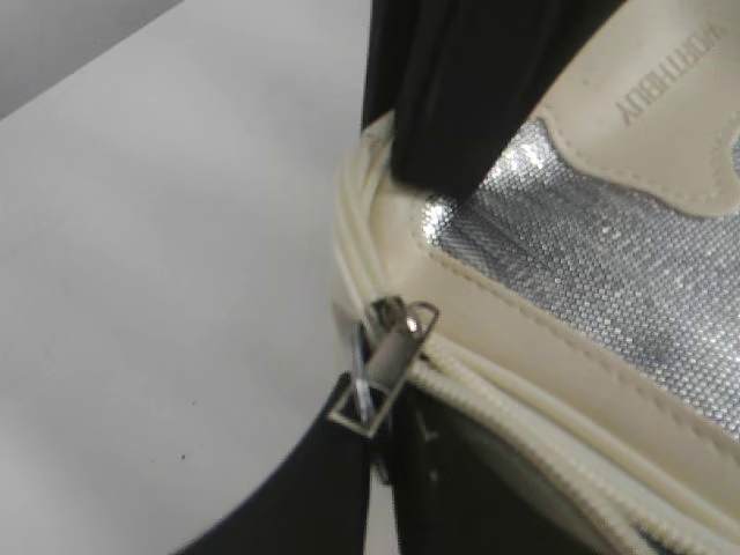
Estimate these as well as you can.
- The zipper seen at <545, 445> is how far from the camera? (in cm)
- approximately 9.2 centimetres
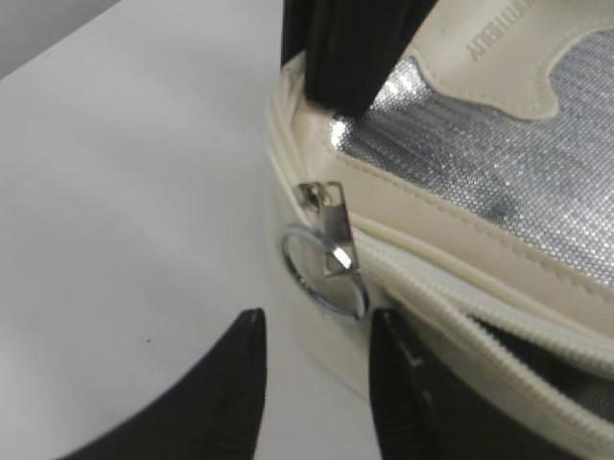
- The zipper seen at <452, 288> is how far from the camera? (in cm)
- approximately 11.0 centimetres
